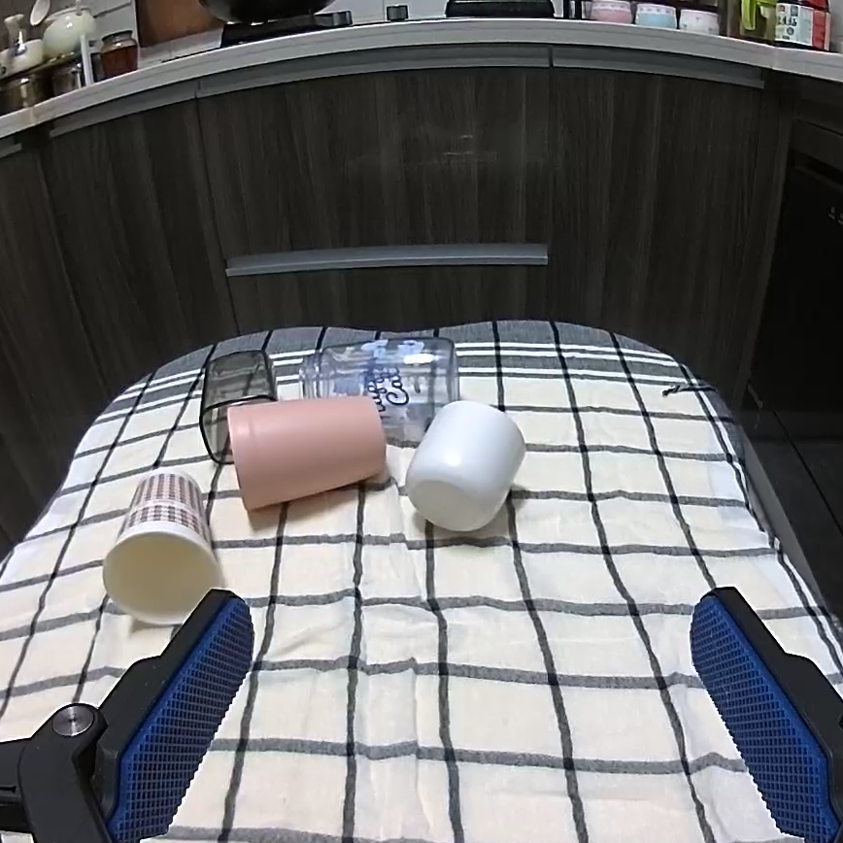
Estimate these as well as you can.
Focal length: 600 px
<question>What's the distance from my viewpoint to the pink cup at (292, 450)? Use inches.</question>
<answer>The pink cup at (292, 450) sits about 15 in away.</answer>
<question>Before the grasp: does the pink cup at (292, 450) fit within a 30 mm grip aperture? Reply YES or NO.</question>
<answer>NO</answer>
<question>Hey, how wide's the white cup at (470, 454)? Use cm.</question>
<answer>Something like 6 cm.</answer>
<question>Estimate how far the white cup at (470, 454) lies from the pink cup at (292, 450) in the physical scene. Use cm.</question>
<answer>~12 cm</answer>
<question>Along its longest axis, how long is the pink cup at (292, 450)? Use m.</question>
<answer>Estimated 0.10 m.</answer>
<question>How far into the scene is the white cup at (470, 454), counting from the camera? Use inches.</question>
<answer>Approximately 14 in.</answer>
